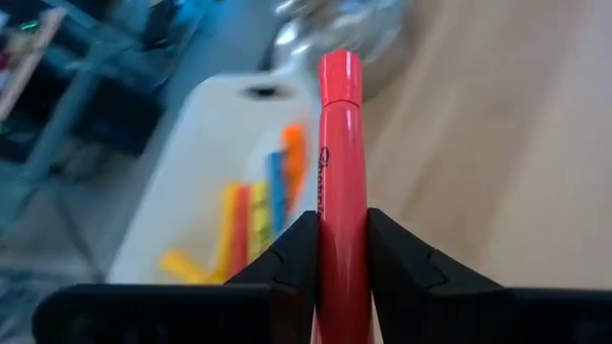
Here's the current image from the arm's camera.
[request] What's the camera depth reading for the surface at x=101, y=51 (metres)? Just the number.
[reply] 2.27
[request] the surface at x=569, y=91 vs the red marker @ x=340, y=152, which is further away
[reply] surface at x=569, y=91
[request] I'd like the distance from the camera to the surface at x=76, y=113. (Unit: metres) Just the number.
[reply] 2.11
